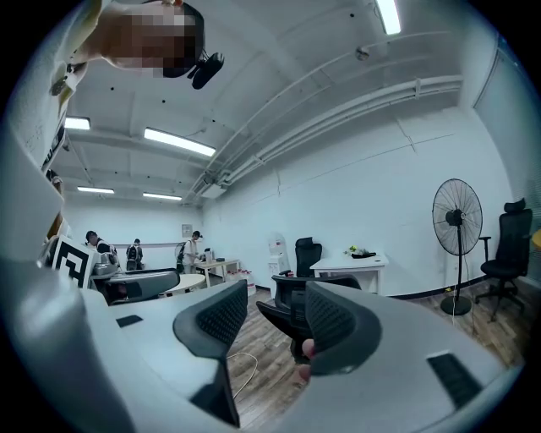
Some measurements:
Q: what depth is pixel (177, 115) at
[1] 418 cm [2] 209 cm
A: [2]
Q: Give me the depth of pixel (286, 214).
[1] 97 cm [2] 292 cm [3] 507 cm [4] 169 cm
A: [2]
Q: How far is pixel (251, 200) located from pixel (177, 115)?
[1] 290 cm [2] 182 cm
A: [1]
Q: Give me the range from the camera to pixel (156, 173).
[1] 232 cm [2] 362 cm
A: [2]
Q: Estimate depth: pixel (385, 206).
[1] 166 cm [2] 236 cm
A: [1]
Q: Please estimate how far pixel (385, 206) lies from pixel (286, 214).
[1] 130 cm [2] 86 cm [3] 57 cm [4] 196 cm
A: [4]
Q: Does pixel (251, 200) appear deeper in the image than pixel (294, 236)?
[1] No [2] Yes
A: [2]
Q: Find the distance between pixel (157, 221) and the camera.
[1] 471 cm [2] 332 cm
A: [1]
